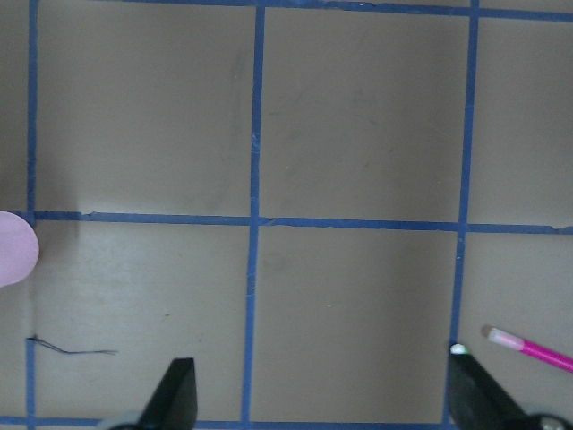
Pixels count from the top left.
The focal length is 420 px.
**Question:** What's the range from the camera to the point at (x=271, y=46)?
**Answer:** 45.7 centimetres

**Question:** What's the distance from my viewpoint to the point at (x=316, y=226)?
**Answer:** 47.4 centimetres

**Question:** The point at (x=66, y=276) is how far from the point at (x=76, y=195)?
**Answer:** 9.2 centimetres

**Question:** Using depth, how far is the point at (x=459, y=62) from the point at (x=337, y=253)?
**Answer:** 25.5 centimetres

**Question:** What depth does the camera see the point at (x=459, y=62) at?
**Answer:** 46.6 centimetres

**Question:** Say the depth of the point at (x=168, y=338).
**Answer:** 47.7 centimetres

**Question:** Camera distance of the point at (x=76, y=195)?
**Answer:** 46.1 centimetres

